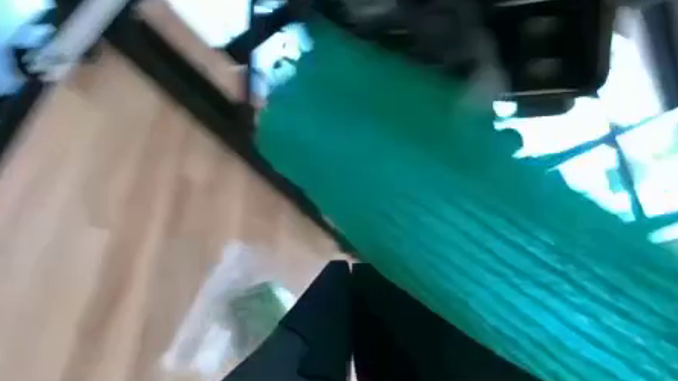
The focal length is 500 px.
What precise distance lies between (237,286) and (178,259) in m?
0.068

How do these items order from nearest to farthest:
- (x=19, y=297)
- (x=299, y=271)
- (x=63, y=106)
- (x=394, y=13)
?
(x=394, y=13) < (x=19, y=297) < (x=63, y=106) < (x=299, y=271)

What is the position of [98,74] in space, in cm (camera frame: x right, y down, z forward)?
(-24.3, -11.8, 48.4)

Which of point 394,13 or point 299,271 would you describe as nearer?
point 394,13

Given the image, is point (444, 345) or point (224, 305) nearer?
point (444, 345)

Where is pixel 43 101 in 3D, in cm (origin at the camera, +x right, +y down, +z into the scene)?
(-25.4, -7.6, 40.7)

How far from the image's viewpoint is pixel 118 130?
0.471 m

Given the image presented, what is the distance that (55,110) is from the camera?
41.5 cm

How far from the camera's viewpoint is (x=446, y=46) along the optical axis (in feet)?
0.471

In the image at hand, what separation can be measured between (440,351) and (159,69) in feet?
1.842

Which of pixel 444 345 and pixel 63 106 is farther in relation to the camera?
pixel 63 106

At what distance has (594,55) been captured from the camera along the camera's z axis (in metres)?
0.182

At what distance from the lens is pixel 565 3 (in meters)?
0.170

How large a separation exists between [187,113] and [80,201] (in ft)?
0.725

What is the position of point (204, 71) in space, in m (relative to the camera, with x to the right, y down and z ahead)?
(-0.177, -0.156, 0.637)

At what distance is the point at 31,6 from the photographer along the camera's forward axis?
1.461ft

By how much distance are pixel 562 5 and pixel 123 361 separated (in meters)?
0.357

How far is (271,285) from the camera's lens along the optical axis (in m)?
0.496

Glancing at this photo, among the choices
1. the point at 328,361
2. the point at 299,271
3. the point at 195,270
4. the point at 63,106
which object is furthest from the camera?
the point at 299,271

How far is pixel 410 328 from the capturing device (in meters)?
0.074

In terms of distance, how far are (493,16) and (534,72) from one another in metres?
0.029

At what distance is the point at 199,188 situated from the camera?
53.9 centimetres

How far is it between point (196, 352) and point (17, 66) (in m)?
0.288
